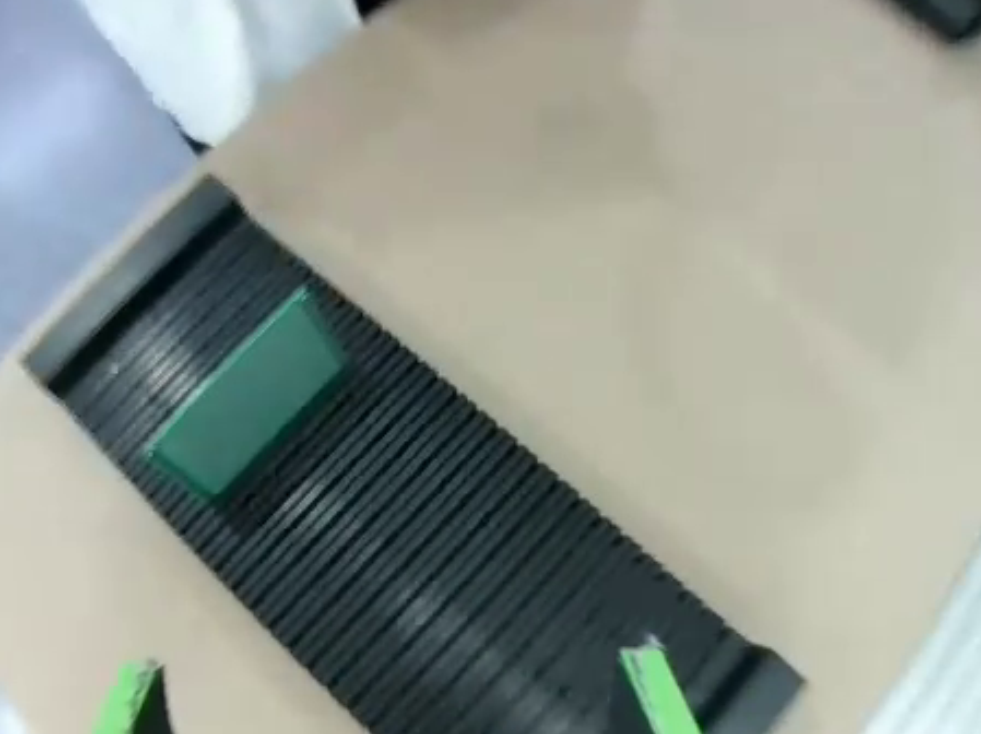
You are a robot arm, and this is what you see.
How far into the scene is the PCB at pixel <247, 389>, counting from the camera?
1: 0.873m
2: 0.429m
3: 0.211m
2
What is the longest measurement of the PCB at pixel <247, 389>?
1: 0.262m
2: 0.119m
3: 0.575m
2
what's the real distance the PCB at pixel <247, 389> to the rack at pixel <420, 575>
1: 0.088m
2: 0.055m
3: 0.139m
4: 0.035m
3
